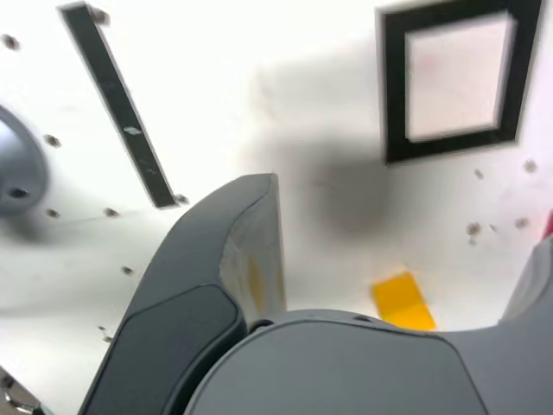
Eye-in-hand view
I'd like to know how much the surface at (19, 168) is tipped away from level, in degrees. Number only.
20
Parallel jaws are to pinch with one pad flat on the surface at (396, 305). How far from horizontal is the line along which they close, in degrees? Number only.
2
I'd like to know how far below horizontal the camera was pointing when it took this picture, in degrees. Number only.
57
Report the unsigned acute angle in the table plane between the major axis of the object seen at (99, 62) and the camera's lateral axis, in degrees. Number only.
78
